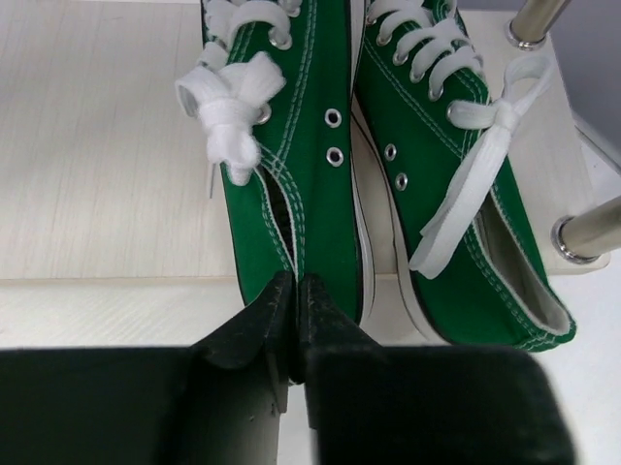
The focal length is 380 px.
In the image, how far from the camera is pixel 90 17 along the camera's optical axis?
255 mm

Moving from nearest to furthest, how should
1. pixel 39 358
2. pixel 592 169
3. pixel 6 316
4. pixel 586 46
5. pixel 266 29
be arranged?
1. pixel 39 358
2. pixel 266 29
3. pixel 6 316
4. pixel 592 169
5. pixel 586 46

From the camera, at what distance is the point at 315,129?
147 millimetres

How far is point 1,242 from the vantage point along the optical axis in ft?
0.668

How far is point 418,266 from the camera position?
0.510 feet

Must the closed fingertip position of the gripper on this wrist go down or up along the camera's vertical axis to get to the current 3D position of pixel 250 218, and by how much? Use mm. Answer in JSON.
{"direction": "up", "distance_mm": 24}

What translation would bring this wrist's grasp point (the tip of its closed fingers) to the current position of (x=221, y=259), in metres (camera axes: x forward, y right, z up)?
(0.058, -0.044, 0.005)

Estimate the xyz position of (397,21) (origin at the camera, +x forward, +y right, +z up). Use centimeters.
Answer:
(19.3, 4.3, 11.1)

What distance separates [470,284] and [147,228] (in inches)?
6.59

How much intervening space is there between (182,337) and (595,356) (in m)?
0.290

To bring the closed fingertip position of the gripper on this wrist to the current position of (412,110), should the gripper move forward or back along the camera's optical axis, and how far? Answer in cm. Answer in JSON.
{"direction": "forward", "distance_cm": 3.3}

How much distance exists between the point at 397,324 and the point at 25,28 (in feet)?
1.049

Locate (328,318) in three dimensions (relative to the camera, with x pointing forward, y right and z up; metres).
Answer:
(0.096, 0.004, -0.020)

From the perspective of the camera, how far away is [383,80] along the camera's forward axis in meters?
0.198

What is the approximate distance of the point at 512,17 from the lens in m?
0.271

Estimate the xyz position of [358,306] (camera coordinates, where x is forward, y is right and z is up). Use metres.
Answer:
(0.141, 0.017, -0.026)

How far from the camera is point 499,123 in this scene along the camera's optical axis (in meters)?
0.146

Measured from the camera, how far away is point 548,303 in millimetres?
139

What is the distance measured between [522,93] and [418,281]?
0.304ft

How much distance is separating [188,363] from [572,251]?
0.243m

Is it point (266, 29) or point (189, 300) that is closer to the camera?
point (266, 29)

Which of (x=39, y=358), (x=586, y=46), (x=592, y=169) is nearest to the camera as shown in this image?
(x=39, y=358)

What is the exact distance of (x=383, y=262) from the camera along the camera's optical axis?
0.213 m

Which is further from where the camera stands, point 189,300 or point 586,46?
point 586,46

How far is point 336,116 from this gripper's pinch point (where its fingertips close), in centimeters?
6.8

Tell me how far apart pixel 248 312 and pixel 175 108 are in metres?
0.181
